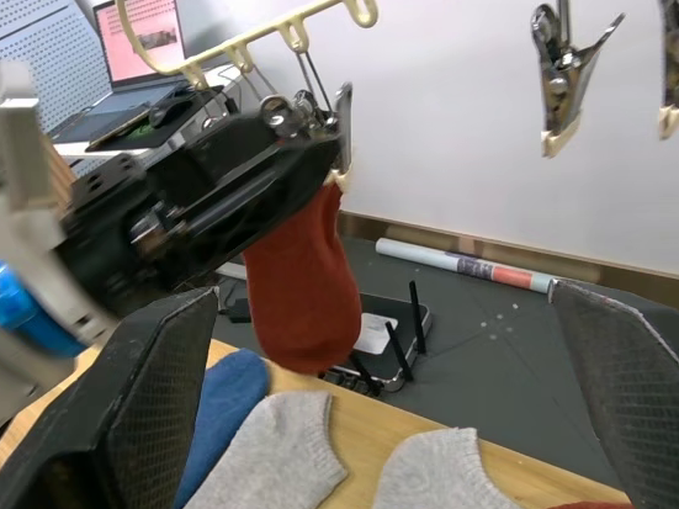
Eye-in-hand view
In this image, is the spot at pixel column 438, row 256 over 70 cm away from the camera? Yes or no?
Yes.
In this image, is the spot at pixel column 19, row 131 over 20 cm away from the camera? Yes or no?
No.
In this image, is the spot at pixel column 163, row 302 over 20 cm away from the camera? Yes or no?
No.
In this image, is the spot at pixel column 9, row 314 over 28 cm away from the camera? Yes or no?
No.
In this image, is the spot at pixel column 319, row 397 over 20 cm away from the camera? Yes or no?
Yes.
In this image, is the spot at pixel column 24, row 443 over 10 cm away from the camera? Yes or no?
No.
